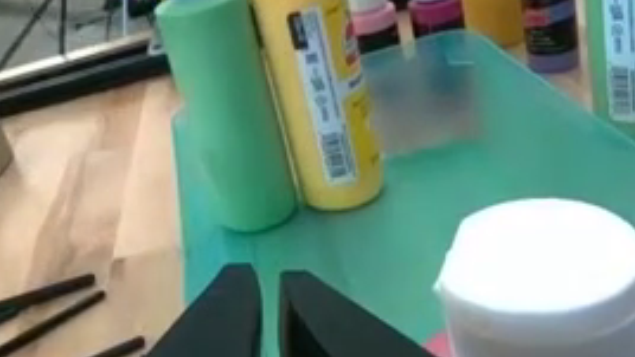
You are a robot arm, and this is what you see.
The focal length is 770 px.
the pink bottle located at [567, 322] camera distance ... 10.6 cm.
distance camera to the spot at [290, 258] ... 42.5 cm.
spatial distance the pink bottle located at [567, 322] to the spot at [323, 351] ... 4.0 cm.
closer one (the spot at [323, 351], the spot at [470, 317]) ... The spot at [323, 351].
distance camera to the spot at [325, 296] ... 9.6 cm.
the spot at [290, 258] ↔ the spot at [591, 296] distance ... 32.4 cm.
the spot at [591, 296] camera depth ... 10.7 cm.
